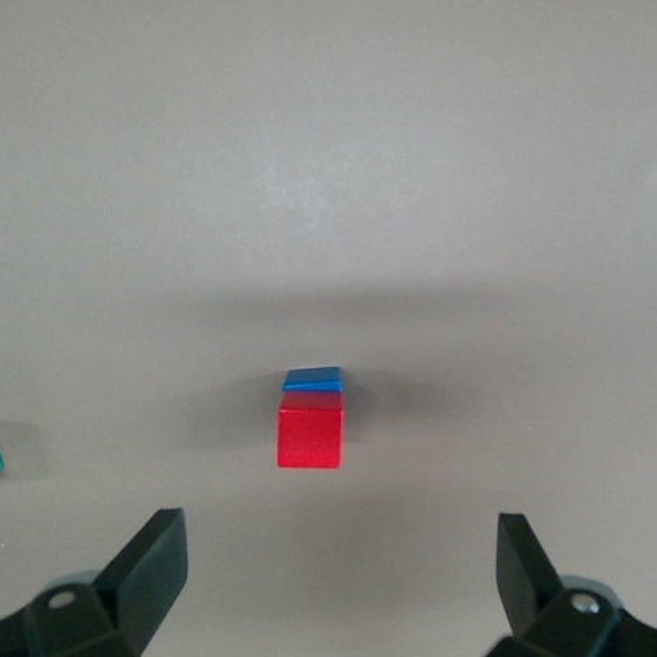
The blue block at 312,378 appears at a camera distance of 462 millimeters.
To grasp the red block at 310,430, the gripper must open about 49 millimeters.
